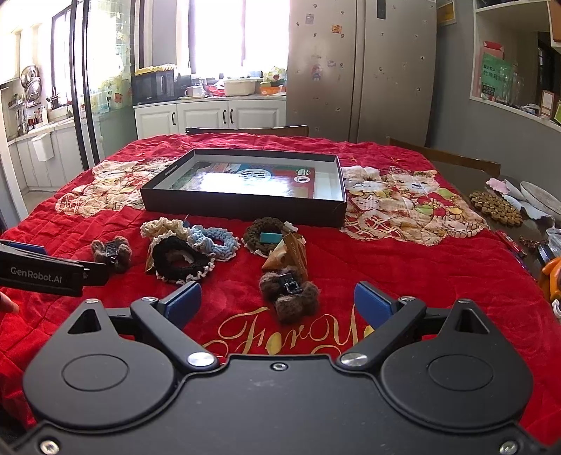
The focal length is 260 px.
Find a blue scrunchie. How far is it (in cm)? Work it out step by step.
Location: (201, 237)
Edge pixels: (189, 229), (235, 251)
Span in pixels = sqrt((235 - 189)**2 + (251 - 229)**2) = 51 px
Real span ~ 6.2 cm
Depth = focal length * real span / span in pixels = 260 * 6.2 / 51 = 31.6 cm
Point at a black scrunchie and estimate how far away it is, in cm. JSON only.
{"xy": [172, 272], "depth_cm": 25.2}
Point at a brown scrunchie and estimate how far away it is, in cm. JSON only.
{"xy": [263, 225], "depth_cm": 34.1}
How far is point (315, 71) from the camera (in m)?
1.33
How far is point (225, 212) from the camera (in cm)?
37.4
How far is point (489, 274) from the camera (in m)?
0.26
